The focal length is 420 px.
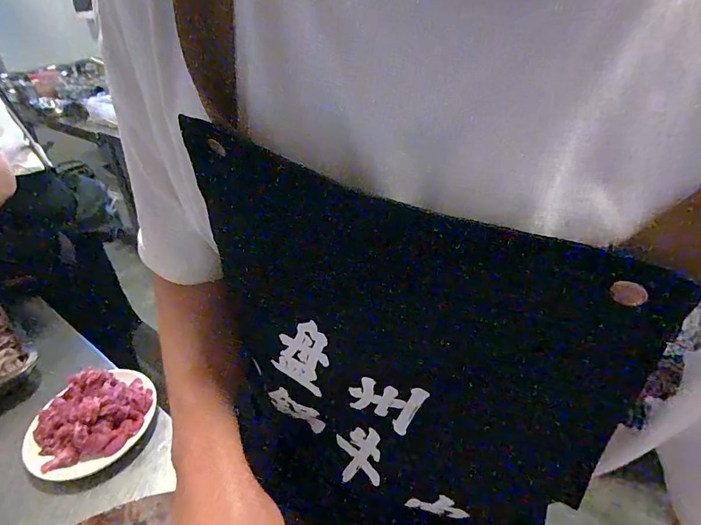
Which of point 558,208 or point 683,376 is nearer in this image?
point 558,208

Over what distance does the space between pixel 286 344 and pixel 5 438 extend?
0.54 m

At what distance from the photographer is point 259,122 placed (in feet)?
0.68

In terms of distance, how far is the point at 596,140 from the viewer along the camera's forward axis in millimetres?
163

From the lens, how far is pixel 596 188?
169mm

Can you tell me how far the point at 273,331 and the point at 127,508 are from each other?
27.8cm

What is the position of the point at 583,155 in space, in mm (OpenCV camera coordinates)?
(86, -40, 165)

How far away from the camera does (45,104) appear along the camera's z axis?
1940 millimetres

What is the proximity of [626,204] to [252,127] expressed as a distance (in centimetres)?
16.5

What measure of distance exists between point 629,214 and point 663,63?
5.2cm

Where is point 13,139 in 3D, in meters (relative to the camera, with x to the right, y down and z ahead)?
(-0.572, -0.208, 0.681)

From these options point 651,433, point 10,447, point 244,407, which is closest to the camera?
point 651,433

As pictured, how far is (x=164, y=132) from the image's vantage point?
0.25 metres

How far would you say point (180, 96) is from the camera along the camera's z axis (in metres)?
0.23

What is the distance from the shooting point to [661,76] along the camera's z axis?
0.15m

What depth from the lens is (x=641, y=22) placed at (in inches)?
5.80

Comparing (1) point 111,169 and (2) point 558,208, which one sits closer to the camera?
(2) point 558,208

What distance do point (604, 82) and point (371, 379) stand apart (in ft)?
0.57

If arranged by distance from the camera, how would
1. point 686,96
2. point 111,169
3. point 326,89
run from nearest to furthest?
point 686,96
point 326,89
point 111,169

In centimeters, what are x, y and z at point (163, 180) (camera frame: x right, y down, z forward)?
(-13.2, -5.8, 29.0)

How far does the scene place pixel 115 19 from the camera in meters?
0.23

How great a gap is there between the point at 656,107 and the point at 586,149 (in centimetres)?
2.4
